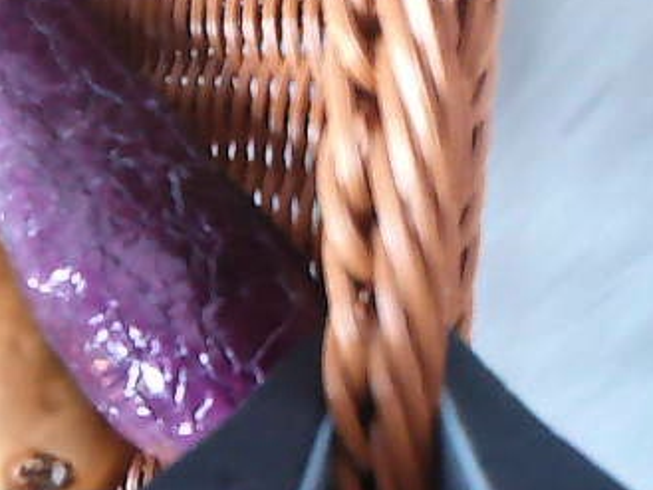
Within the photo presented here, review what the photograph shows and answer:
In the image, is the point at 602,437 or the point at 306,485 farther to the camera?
the point at 602,437

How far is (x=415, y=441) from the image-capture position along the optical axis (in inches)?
4.10

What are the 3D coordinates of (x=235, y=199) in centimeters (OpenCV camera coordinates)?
(-1.7, -0.9, 16.7)

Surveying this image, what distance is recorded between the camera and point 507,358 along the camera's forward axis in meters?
0.271

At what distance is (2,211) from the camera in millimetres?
166

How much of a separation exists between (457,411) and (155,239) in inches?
2.91

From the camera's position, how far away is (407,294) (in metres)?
0.101

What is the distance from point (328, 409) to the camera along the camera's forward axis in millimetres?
100

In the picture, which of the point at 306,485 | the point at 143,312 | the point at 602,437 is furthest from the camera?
the point at 602,437

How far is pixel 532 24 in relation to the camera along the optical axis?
26.1 centimetres

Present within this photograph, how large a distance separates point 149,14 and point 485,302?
135 mm

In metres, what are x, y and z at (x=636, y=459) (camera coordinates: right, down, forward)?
(0.086, 0.059, 0.250)

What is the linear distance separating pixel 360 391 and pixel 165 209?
69mm

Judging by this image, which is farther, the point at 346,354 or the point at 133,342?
the point at 133,342

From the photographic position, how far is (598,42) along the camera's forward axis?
25.0 cm

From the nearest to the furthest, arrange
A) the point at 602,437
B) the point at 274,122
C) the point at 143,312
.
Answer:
1. the point at 143,312
2. the point at 274,122
3. the point at 602,437

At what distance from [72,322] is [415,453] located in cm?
7.6

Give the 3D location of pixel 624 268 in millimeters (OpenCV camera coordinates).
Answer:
(84, 7, 249)

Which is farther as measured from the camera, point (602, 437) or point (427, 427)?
point (602, 437)

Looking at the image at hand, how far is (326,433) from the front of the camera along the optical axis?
96 millimetres

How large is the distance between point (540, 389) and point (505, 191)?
0.060 m

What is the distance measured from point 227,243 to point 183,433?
32 millimetres

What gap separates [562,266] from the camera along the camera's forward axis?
0.259 meters
